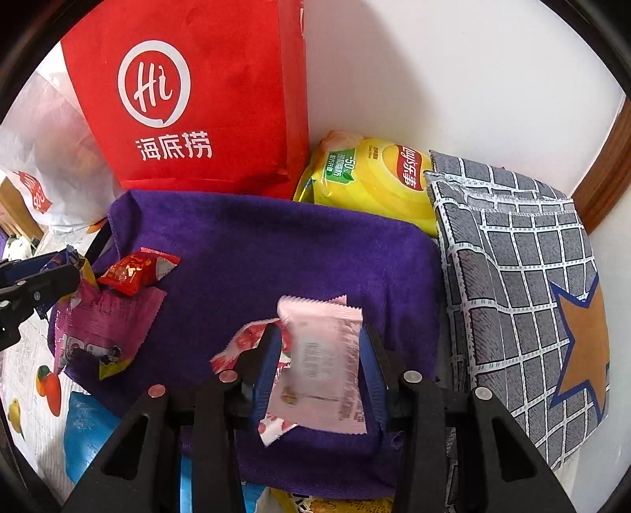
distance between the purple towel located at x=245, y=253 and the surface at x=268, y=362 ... 0.14 meters
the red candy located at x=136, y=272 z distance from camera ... 0.16 meters
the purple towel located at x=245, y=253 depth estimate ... 0.21 meters
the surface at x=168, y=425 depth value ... 0.05 meters
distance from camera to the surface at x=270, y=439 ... 0.13 meters
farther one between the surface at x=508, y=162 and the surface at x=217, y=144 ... The surface at x=508, y=162
